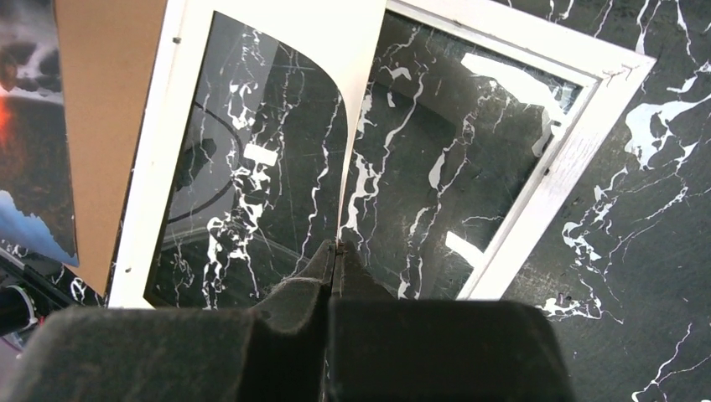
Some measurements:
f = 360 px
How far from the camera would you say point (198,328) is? about 32 mm
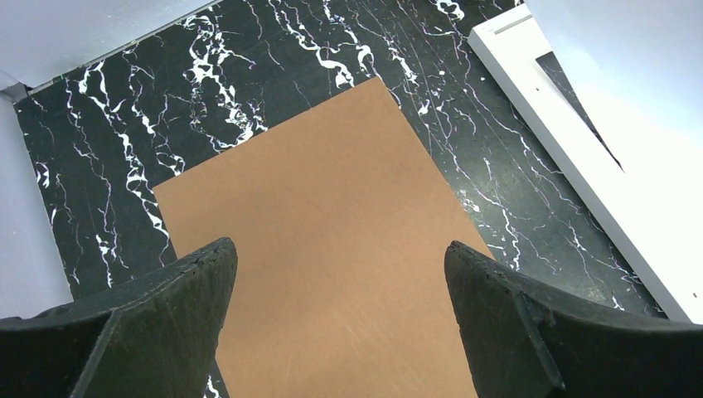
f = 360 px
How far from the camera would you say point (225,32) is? about 477 mm
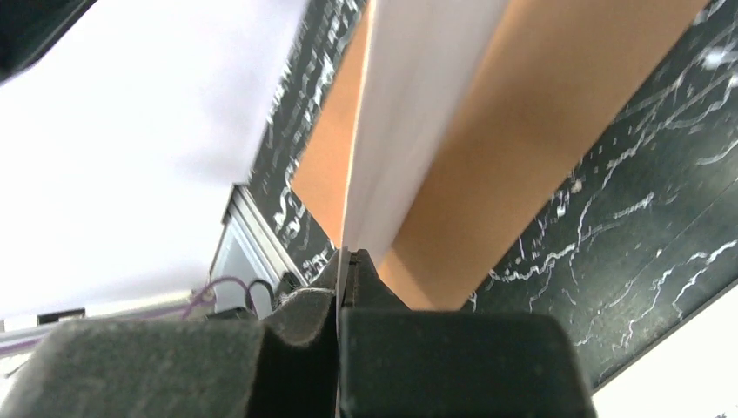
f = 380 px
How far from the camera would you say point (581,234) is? about 286 mm
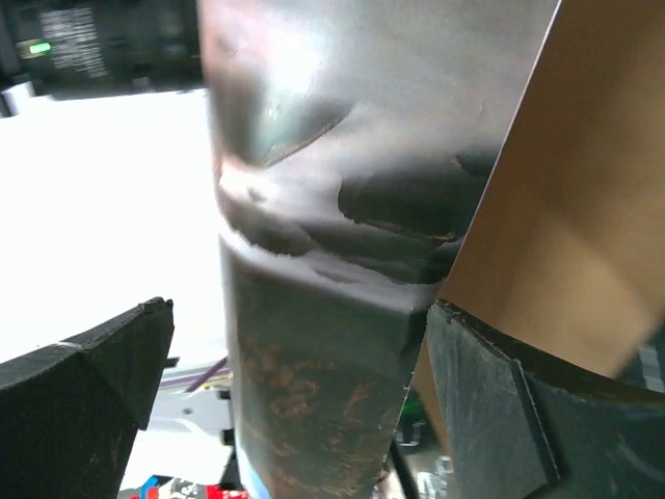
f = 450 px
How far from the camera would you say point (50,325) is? about 644 mm
